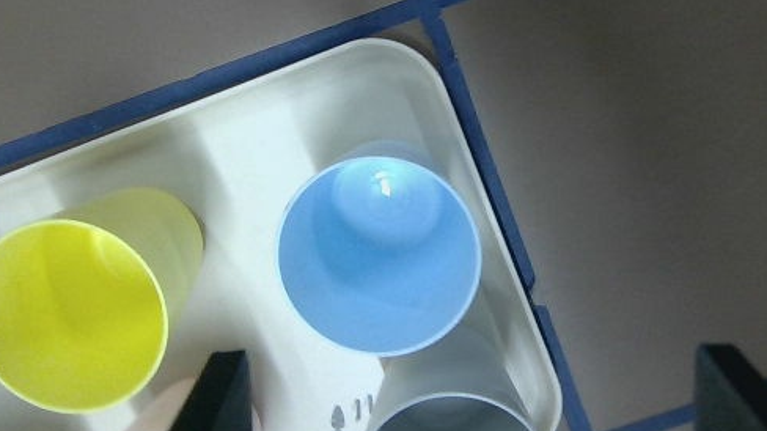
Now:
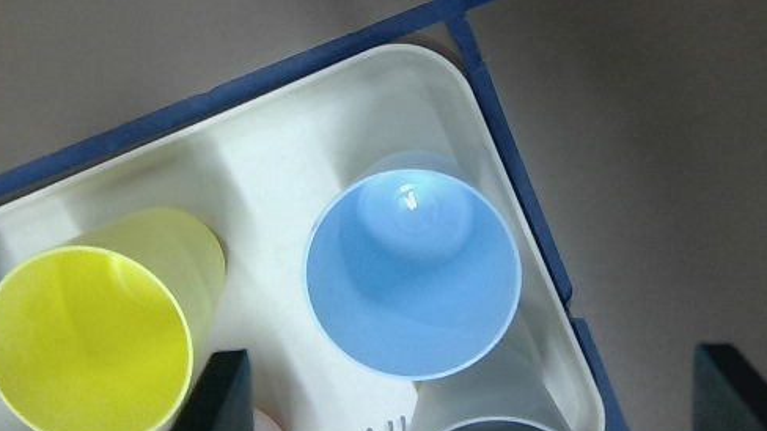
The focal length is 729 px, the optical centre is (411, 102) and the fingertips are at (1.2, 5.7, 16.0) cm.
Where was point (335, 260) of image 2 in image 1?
[308, 242]
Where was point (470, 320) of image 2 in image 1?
[434, 301]
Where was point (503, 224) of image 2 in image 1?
[467, 212]
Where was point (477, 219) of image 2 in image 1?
[445, 207]
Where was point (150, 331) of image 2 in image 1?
[127, 303]
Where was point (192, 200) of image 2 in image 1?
[173, 181]
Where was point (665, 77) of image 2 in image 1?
[630, 79]
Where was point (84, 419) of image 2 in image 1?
[61, 385]
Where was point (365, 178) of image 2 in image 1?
[338, 164]
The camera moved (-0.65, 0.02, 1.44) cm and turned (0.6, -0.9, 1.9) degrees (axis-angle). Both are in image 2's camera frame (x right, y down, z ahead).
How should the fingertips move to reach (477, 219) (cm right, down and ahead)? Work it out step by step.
Match in image 1: (445, 207)
Lens distortion: small
With the camera's turn undone = (445, 207) rotated by (-0.6, 0.9, -1.9) degrees = (460, 214)
Parallax in x = 460 - 477 = -17 px
Pixels from centre = 460 - 411 = 49 px
Depth = (focal length * move right - pixels from centre * move ahead) / parallax = (729 * (-0.65) - 49 * 1.44) / (-17) = (-473.85 - 70.56) / (-17) = -544.41 / (-17) = 32.0 cm
Right of the camera = (x - centre x) * depth / focal length = (477 - 411) * 32.0 / 729 = 2.9 cm
Down from the camera = (y - centre y) * depth / focal length = (219 - 102) * 32.0 / 729 = 5.1 cm
From the fingertips = (right, down, depth) - fingertips = (2.9, 5.1, 32.0) - (1.2, 5.7, 16.0) = (1.7, -0.6, 16.0) cm
Is that point where the fingertips would close? no
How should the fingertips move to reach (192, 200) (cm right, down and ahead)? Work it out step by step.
Match in image 1: (173, 181)
Lens distortion: small
With the camera's turn undone = (173, 181) rotated by (-0.6, 0.9, -1.9) degrees = (188, 196)
Parallax in x = 188 - 192 = -4 px, too small to triangulate
Depth: about 33.8 cm
Right of the camera = (x - centre x) * depth / focal length = (192 - 411) * 33.8 / 729 = -10.2 cm
Down from the camera = (y - centre y) * depth / focal length = (200 - 102) * 33.8 / 729 = 4.5 cm
From the fingertips = (right, down, depth) - fingertips = (-10.2, 4.5, 33.8) - (1.2, 5.7, 16.0) = (-11.4, -1.2, 17.8) cm
Is that point where the fingertips would close? no
